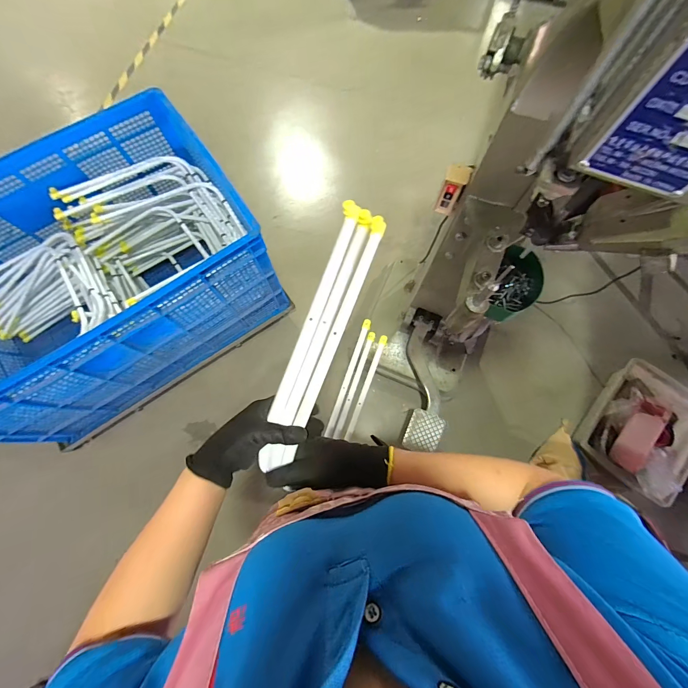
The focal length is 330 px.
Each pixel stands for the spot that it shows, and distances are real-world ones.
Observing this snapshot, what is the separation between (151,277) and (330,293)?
1.317 metres

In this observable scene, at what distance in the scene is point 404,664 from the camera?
158 millimetres

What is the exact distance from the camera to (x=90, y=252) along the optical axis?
1.267 meters

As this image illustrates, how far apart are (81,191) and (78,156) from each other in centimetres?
12.4

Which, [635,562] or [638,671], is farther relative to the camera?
[635,562]

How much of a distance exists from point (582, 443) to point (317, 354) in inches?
58.46

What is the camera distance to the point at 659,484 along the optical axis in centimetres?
131.5

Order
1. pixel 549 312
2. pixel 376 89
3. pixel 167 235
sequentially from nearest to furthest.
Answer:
pixel 167 235 → pixel 549 312 → pixel 376 89

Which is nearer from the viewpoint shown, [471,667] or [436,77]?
[471,667]

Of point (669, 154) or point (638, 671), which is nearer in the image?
point (638, 671)

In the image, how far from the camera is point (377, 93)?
2231 millimetres

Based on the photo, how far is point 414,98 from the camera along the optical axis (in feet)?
7.553

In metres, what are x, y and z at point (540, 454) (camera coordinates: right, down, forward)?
(0.860, 0.481, 1.439)

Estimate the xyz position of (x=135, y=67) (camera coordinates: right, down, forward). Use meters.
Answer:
(-1.231, -1.628, 1.941)

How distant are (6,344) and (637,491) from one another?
8.610 feet

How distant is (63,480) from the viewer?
1620mm

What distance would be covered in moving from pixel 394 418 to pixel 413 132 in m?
2.198

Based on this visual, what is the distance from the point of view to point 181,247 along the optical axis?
4.694ft

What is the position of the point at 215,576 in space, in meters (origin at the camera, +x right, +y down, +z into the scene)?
(-0.090, 0.164, 0.232)

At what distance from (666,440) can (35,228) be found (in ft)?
8.758

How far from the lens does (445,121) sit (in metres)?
2.397

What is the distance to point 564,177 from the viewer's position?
26.5 centimetres

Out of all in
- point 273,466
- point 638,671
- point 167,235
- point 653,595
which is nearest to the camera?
point 638,671
